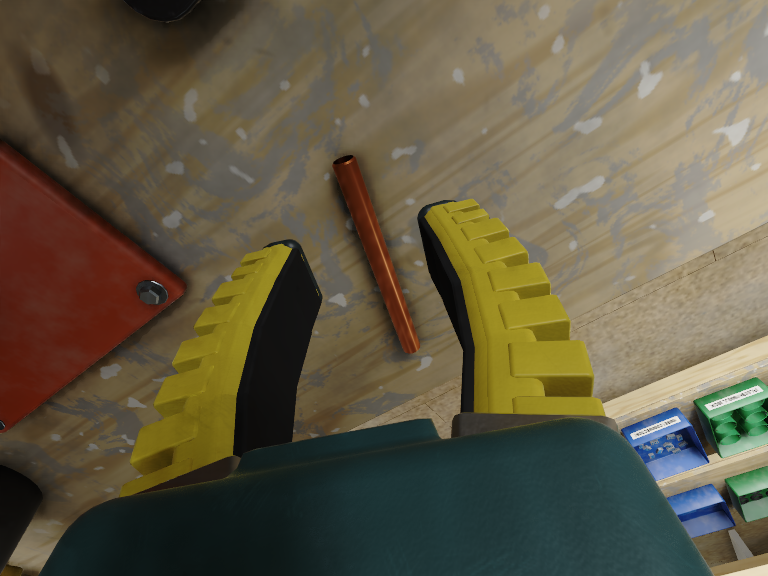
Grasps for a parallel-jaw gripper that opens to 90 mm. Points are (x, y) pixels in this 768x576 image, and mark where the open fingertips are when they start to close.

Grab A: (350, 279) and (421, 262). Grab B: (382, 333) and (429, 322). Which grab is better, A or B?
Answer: A

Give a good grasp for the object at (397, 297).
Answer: [[358, 272], [408, 258]]

